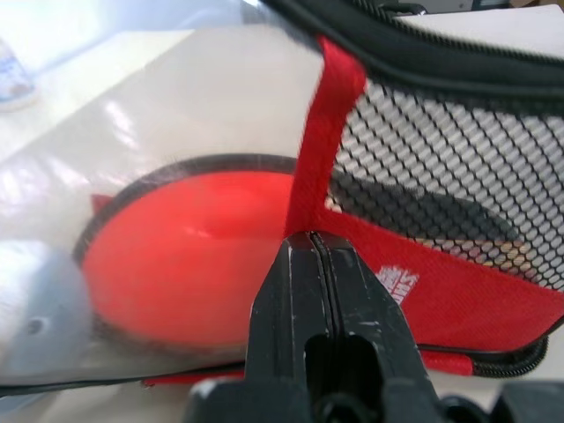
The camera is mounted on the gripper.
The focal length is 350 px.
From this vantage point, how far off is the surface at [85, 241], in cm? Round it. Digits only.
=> 23
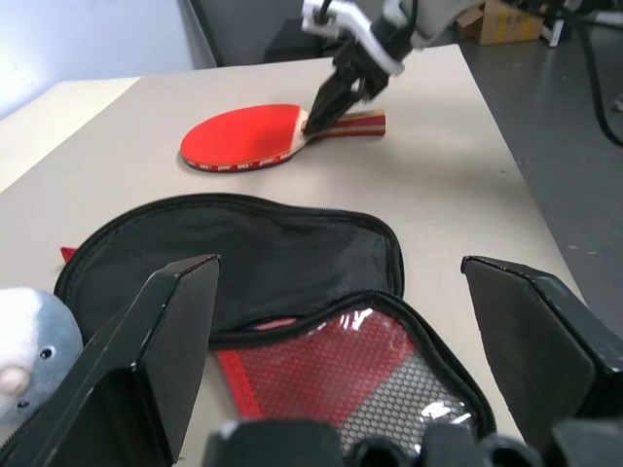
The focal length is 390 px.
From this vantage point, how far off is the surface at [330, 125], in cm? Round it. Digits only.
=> 44
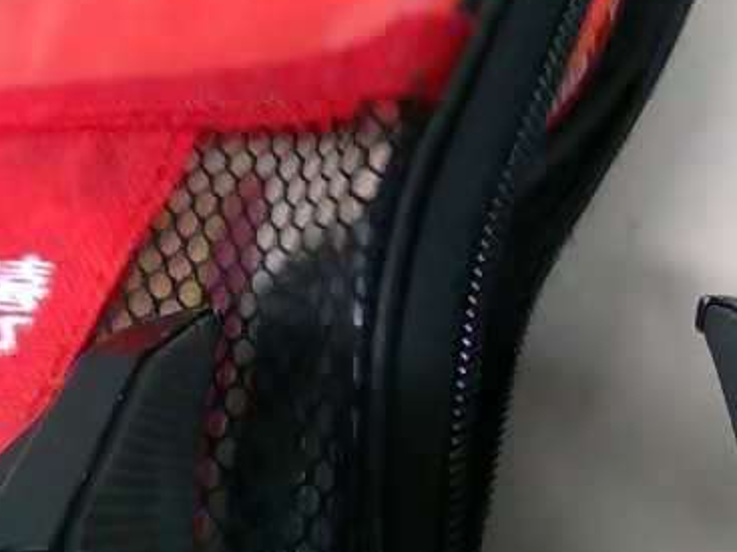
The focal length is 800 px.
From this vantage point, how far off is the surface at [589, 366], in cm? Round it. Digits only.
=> 12
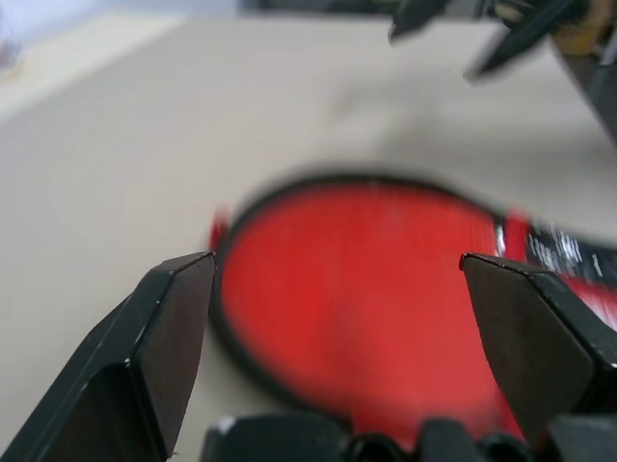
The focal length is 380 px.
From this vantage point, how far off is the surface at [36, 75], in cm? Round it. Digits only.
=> 49
